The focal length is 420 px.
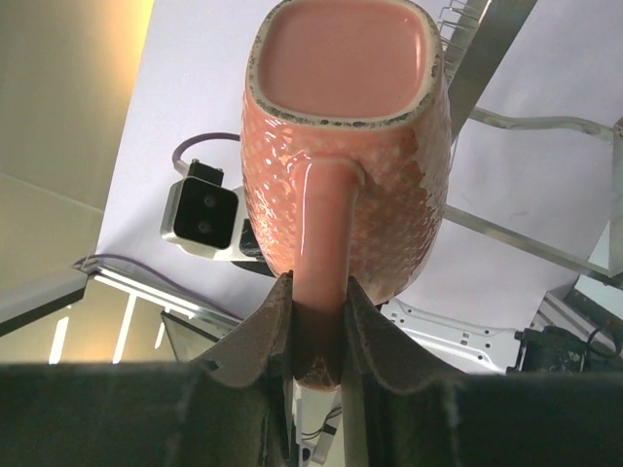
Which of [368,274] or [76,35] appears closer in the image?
[368,274]

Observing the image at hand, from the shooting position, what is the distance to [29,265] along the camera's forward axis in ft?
3.904

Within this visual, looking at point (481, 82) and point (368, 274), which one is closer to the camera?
point (368, 274)

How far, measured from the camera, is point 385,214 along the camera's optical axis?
0.119 metres

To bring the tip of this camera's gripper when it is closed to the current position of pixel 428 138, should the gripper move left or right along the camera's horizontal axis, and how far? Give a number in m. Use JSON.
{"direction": "right", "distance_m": 0.028}

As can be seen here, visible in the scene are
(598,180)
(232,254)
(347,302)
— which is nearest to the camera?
(347,302)

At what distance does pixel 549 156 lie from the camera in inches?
30.17

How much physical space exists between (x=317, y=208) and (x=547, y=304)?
0.834m

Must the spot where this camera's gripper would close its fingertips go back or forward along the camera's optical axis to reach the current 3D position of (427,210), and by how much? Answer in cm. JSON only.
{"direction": "back", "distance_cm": 2.2}

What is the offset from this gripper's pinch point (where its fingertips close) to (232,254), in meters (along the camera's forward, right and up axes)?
(0.136, -0.056, 0.003)

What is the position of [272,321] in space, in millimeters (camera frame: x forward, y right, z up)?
(99, -9, -21)

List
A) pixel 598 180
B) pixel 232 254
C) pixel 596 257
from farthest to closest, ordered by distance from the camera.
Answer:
pixel 598 180, pixel 596 257, pixel 232 254

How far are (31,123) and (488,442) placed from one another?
1.317m

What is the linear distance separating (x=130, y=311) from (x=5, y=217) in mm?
525

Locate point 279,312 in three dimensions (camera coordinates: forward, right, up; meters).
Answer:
(0.105, -0.008, -0.020)

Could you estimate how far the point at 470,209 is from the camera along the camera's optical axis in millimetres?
806

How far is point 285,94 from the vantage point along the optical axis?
10.6 centimetres

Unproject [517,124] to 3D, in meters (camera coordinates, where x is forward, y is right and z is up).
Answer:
(0.637, 0.318, 0.169)

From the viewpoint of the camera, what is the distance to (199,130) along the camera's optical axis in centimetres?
85.4

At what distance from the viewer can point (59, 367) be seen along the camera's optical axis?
0.113 feet

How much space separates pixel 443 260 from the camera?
0.831 metres

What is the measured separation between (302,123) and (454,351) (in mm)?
521

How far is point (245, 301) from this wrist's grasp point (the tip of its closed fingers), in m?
0.791

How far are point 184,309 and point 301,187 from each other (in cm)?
88.4

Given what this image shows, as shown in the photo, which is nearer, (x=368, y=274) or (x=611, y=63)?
(x=368, y=274)

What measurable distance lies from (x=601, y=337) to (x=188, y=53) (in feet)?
2.836

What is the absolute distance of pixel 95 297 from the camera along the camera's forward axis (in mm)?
968
